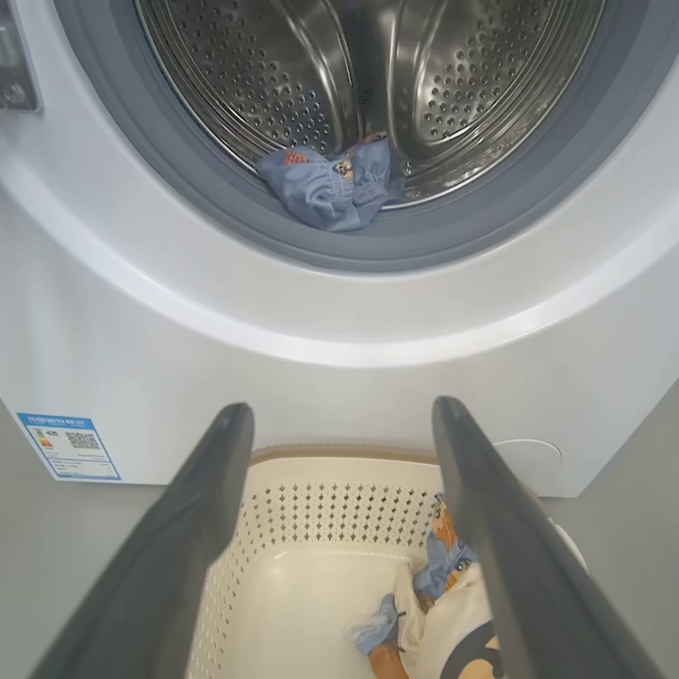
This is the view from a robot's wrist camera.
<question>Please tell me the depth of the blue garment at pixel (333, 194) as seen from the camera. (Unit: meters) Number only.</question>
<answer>0.326</answer>
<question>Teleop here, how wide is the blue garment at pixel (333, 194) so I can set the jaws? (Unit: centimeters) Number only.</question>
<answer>5.4</answer>
